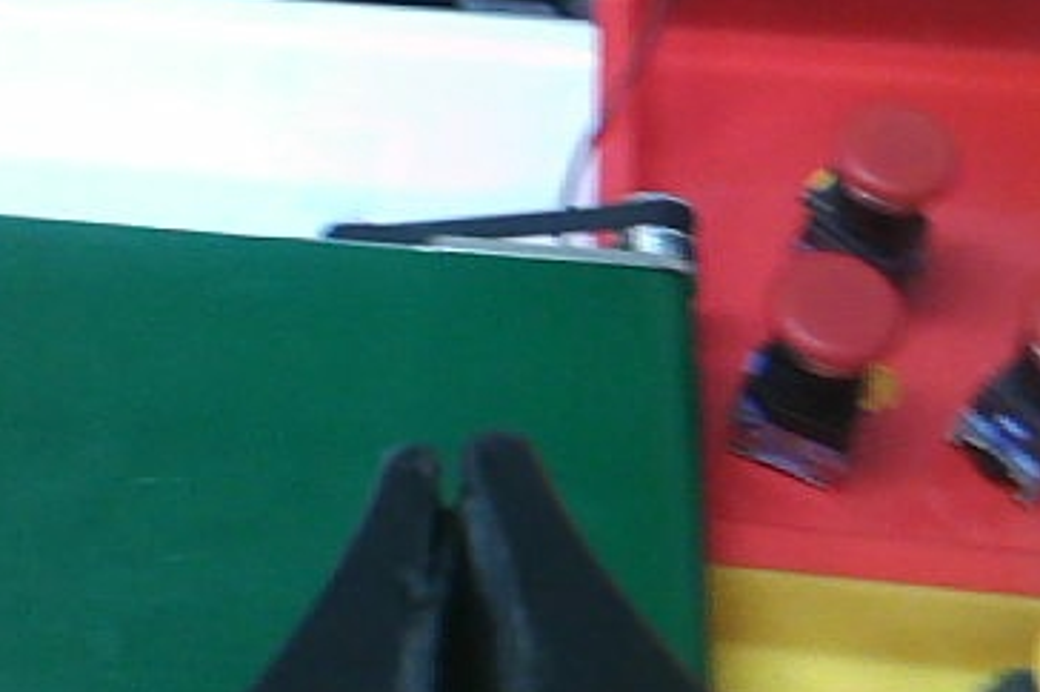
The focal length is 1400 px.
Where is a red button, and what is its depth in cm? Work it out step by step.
Location: (835, 310)
Edges: (783, 272), (883, 348)
Size in the image = sqrt((883 - 783)^2 + (348 - 272)^2) = 126 px
Real size: about 3.4 cm
Distance from the camera = focal length * real size / size in the image = 1400 * 3.4 / 126 = 37.8 cm
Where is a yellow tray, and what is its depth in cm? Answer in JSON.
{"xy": [855, 676], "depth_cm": 40.4}
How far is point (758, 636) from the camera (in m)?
0.41
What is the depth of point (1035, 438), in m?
0.42
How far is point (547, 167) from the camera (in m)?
0.52
